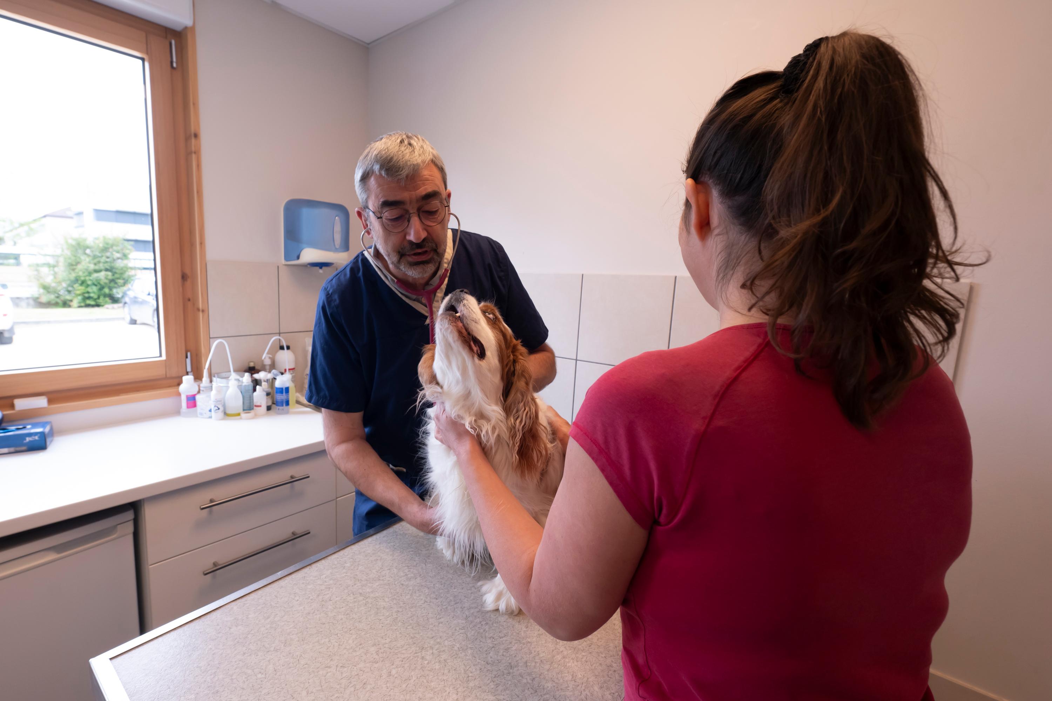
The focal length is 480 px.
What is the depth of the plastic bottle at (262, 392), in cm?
242.4
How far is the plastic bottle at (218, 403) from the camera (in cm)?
223.4
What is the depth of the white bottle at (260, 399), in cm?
234.2
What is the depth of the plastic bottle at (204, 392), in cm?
227.1
